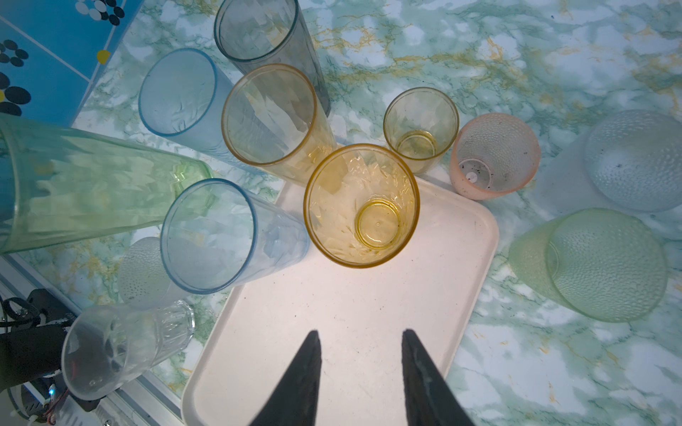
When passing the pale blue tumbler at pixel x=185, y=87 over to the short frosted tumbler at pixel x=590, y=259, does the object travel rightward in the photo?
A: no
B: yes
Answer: B
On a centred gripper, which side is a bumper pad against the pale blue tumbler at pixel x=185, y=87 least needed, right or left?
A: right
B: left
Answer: A
